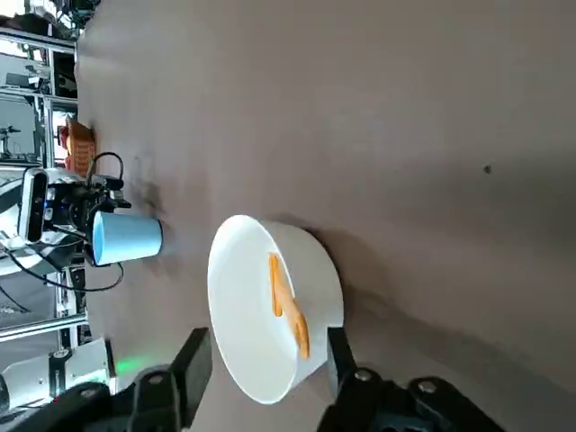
Question: Is the slender orange brush @ (x=288, y=309) located more distant from the camera compared to the round white dish @ (x=241, y=307)?
Answer: no

Question: Depth reading at point (x=248, y=78)? In millimetres, please. No need to be exact. Reply in plain English.
Answer: Roughly 297 millimetres from the viewpoint.

Question: depth from camera for point (x=286, y=220)
In millimetres, please. No need to be exact. Reply in plain English.
Answer: Close to 263 millimetres.

Question: Compare the depth of point (x=100, y=352) and point (x=241, y=171); which is closer to the camera? Reply in plain English.
Answer: Pretty sure it's point (x=241, y=171).

Question: Going by depth from the camera, is point (x=97, y=319) the nearer one relative to point (x=424, y=193)?
Answer: no

Question: How far from the camera would you say point (x=489, y=400) is? In millimetres, please. No need to be exact. Reply in plain English.
Answer: Around 148 millimetres.

Question: Give me the direct distance from point (x=424, y=193) to the slender orange brush @ (x=288, y=309). In millimetres, please. No need to be exact. Reply in plain English.
Answer: 88 millimetres or so.

